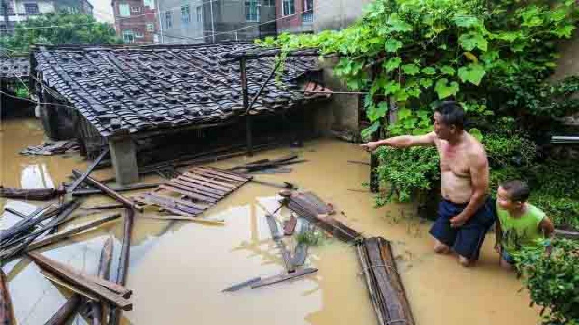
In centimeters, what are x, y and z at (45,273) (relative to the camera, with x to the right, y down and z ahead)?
(-335, 153, 512)

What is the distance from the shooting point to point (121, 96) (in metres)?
9.73

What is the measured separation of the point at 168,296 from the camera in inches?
186

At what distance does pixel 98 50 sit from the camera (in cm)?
1255

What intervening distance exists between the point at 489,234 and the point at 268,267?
11.4 feet

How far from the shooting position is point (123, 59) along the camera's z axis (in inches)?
478

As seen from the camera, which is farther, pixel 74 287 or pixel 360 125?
pixel 360 125

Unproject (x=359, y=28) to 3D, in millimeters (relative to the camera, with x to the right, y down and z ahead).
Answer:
(1282, -2459, 6805)

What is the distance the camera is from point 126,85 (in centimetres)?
1042

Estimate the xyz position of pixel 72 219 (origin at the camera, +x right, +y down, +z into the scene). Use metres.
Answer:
(-4.08, 1.07, 7.00)

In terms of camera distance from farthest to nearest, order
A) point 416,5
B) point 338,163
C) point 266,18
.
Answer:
point 266,18, point 338,163, point 416,5

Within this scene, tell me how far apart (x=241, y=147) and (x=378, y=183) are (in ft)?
16.7

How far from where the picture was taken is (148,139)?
448 inches

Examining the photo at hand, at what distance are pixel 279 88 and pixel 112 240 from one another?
7.06 metres

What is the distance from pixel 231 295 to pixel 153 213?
325 cm

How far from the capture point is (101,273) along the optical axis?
202 inches

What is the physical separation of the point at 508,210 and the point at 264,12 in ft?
84.8

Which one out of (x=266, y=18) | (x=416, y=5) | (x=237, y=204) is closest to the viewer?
(x=416, y=5)

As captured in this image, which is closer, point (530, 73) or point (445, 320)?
point (445, 320)

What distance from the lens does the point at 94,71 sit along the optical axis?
1103 cm

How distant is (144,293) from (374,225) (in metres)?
3.78

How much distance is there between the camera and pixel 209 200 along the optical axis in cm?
766

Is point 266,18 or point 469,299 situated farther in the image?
point 266,18
